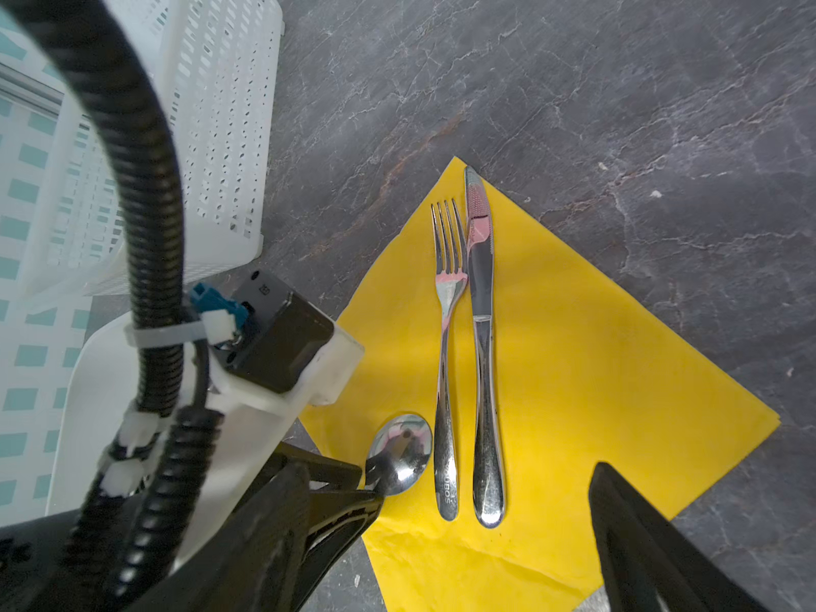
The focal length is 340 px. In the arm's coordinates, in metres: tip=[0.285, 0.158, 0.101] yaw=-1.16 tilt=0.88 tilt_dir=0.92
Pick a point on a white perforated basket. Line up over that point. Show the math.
White perforated basket: at (207, 45)
Spot straight below the gripper: (537, 447)
Offset right in the image ≈ -0.223 m
Offset up in the image ≈ 0.282 m
Image right, in the arm's axes = (cos(yaw), sin(yaw)) = (cos(-1.16), sin(-1.16)) = (0.399, -0.917)
Image up, in the arm's axes = (-sin(yaw), cos(yaw)) = (0.917, 0.399)
Move = offset right * image right + offset up * image up = -0.223 * (0.399, -0.917) + 0.282 * (0.917, 0.399) = (0.170, 0.317) m
Target = tip + move = (0.285, 0.158) + (0.170, 0.317) = (0.455, 0.475) m
Length of the move = sqrt(0.170^2 + 0.317^2) = 0.360 m
Lined up already (within 0.02 m)? 0.360 >= 0.02, so no
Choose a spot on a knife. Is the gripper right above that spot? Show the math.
Knife: at (489, 473)
Spot straight below the gripper: (537, 447)
Offset right in the image ≈ -0.026 m
Offset up in the image ≈ -0.013 m
Image right, in the arm's axes = (cos(yaw), sin(yaw)) = (cos(-1.16), sin(-1.16)) = (0.399, -0.917)
Image up, in the arm's axes = (-sin(yaw), cos(yaw)) = (0.917, 0.399)
Move = offset right * image right + offset up * image up = -0.026 * (0.399, -0.917) + (-0.013) * (0.917, 0.399) = (-0.022, 0.019) m
Target = tip + move = (0.285, 0.158) + (-0.022, 0.019) = (0.263, 0.177) m
Length of the move = sqrt((-0.022)^2 + 0.019^2) = 0.029 m
Lined up (within 0.02 m)? 0.029 >= 0.02, so no
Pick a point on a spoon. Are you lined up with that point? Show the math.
Spoon: at (401, 449)
Spot straight below the gripper: (537, 447)
Offset right in the image ≈ -0.083 m
Offset up in the image ≈ -0.006 m
Image right, in the arm's axes = (cos(yaw), sin(yaw)) = (cos(-1.16), sin(-1.16)) = (0.399, -0.917)
Image up, in the arm's axes = (-sin(yaw), cos(yaw)) = (0.917, 0.399)
Move = offset right * image right + offset up * image up = -0.083 * (0.399, -0.917) + (-0.006) * (0.917, 0.399) = (-0.039, 0.074) m
Target = tip + move = (0.285, 0.158) + (-0.039, 0.074) = (0.246, 0.232) m
Length of the move = sqrt((-0.039)^2 + 0.074^2) = 0.084 m
Lined up (within 0.02 m)? 0.084 >= 0.02, so no
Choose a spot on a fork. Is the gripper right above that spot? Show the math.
Fork: at (448, 243)
Spot straight below the gripper: (537, 447)
Offset right in the image ≈ -0.046 m
Offset up in the image ≈ 0.109 m
Image right, in the arm's axes = (cos(yaw), sin(yaw)) = (cos(-1.16), sin(-1.16)) = (0.399, -0.917)
Image up, in the arm's axes = (-sin(yaw), cos(yaw)) = (0.917, 0.399)
Move = offset right * image right + offset up * image up = -0.046 * (0.399, -0.917) + 0.109 * (0.917, 0.399) = (0.082, 0.086) m
Target = tip + move = (0.285, 0.158) + (0.082, 0.086) = (0.367, 0.244) m
Length of the move = sqrt(0.082^2 + 0.086^2) = 0.119 m
Lined up (within 0.02 m)? 0.119 >= 0.02, so no
